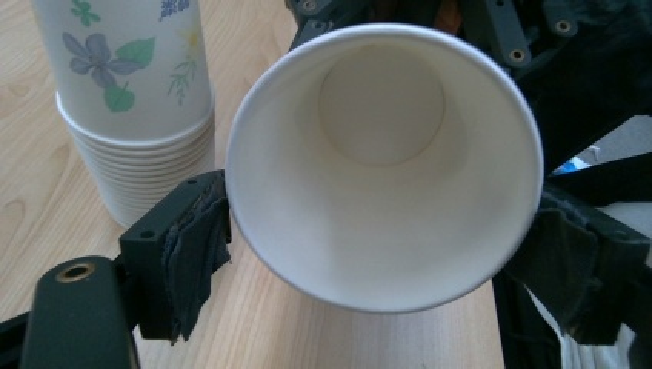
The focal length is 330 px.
So how far away from us is the point at x=83, y=217 in this picture? In centimetres, please. Answer in a sentence.
That's 22.0 cm.
How much is the distance from the point at x=279, y=113 to the point at x=159, y=74? In centimetres, please. Tell me briefly.
Approximately 7.4 cm.
distance camera the point at x=414, y=148
In centimetres, please. Tell me briefly.
Depth: 14.0 cm.
What is the depth value of the point at x=331, y=205? In centimetres, please. Tell me briefly.
Maybe 12.3 cm.
